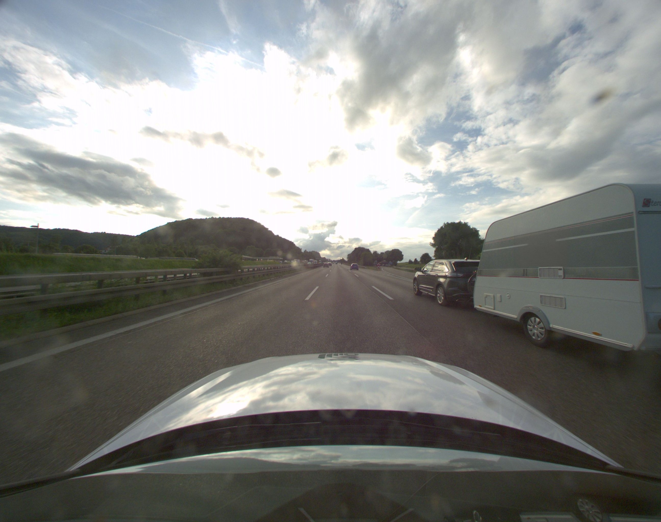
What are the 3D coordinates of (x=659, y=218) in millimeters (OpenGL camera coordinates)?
(3556, 448, -2711)

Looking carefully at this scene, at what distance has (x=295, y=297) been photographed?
1097 centimetres

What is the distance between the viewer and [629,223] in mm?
2987

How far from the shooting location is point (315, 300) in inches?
401

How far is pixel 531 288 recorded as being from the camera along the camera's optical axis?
4524 mm

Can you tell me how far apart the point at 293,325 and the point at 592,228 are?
564 cm

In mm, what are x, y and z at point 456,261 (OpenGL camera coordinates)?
(3886, -60, -7906)

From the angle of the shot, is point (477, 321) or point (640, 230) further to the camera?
point (477, 321)

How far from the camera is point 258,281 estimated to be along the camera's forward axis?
19.6 meters

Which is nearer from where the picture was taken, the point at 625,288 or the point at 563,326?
the point at 625,288

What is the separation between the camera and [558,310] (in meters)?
3.96

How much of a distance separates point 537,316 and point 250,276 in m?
19.6

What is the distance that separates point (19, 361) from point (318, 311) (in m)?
5.86

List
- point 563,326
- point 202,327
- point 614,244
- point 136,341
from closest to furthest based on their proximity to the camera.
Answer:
point 614,244, point 563,326, point 136,341, point 202,327

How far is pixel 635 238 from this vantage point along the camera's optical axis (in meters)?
2.89

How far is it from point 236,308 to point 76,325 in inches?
150

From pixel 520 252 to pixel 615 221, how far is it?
1.67 meters

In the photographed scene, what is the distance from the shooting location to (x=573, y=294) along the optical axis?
371cm

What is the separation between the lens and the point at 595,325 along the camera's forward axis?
11.0ft

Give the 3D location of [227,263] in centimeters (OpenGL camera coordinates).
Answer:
(-664, -22, -1520)

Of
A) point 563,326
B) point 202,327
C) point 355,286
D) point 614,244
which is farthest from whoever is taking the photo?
point 355,286

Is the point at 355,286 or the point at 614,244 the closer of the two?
the point at 614,244

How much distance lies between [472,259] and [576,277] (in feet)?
13.2
